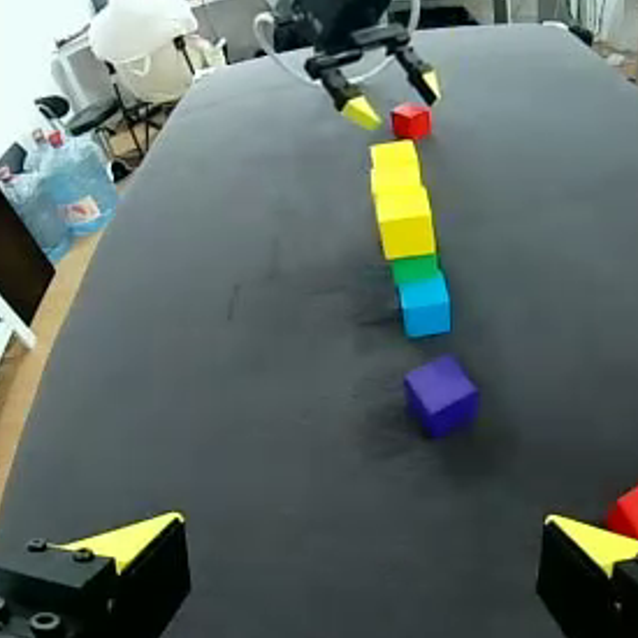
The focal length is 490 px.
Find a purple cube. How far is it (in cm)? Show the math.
Position in the image: (441, 395)
Edge pixels: (425, 365), (456, 428)
Size in the image = sqrt((456 - 425)^2 + (428 - 365)^2) = 70 px
Real size ≈ 4.0 cm
Distance = focal length * real size / size in the image = 490 * 4.0 / 70 = 28.0 cm
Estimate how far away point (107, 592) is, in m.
0.071
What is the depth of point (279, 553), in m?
0.252
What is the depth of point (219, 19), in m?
2.329
